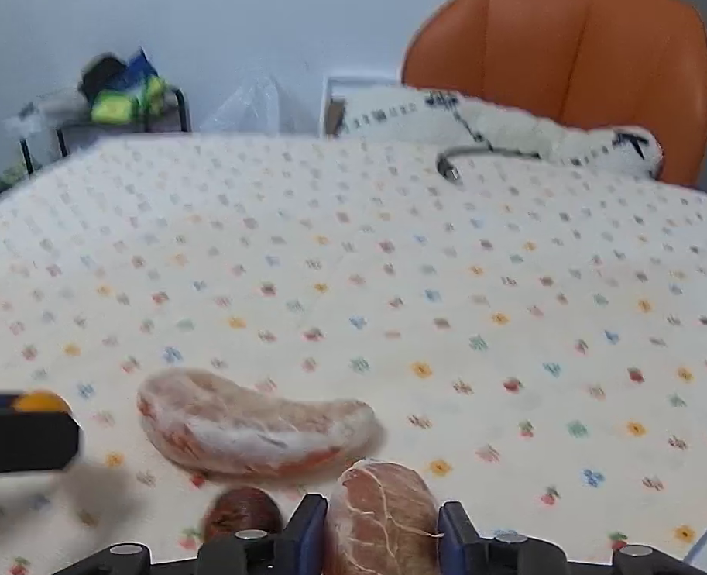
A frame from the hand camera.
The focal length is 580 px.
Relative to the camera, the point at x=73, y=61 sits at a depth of 184.7 cm.
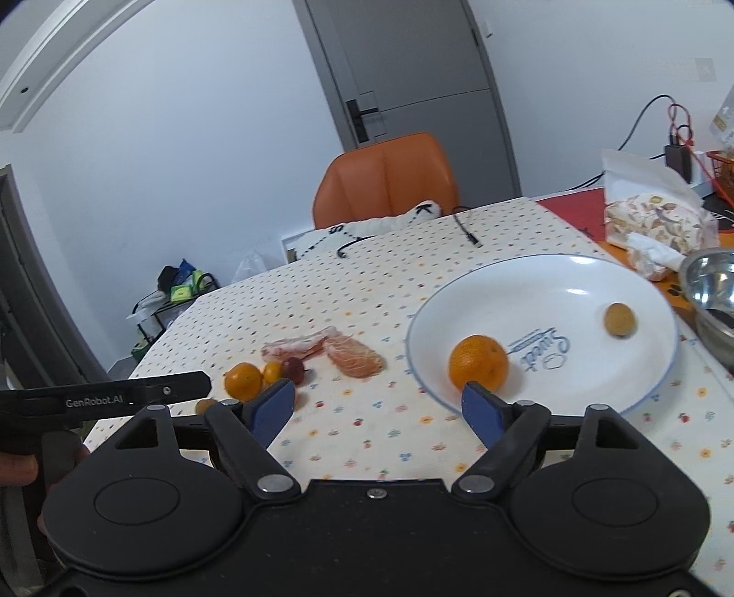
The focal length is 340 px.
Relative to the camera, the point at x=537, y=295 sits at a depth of 29.2 cm.
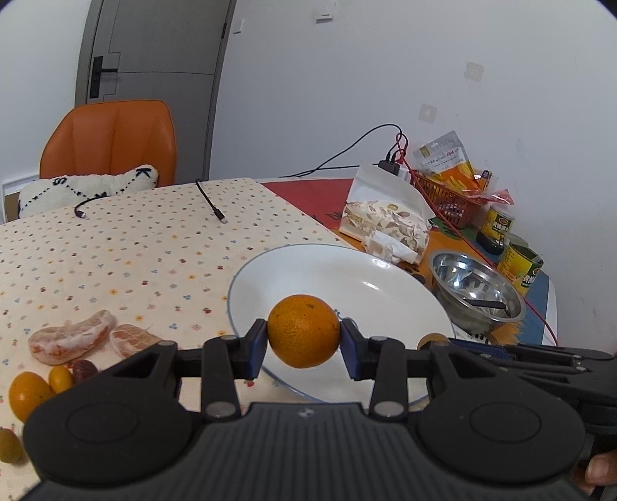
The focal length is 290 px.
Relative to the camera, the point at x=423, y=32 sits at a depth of 62.6 cm.
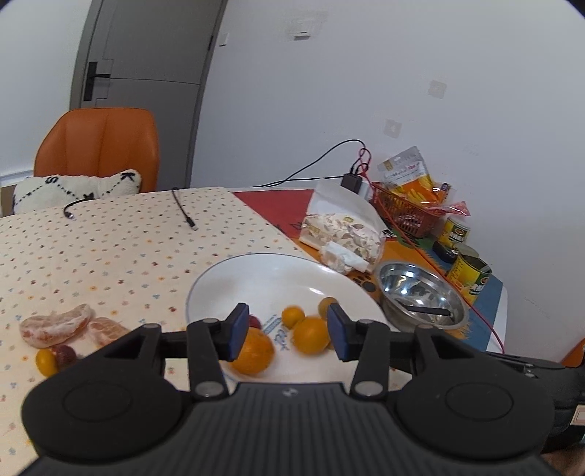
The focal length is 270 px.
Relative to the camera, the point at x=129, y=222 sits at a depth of 39.8 cm.
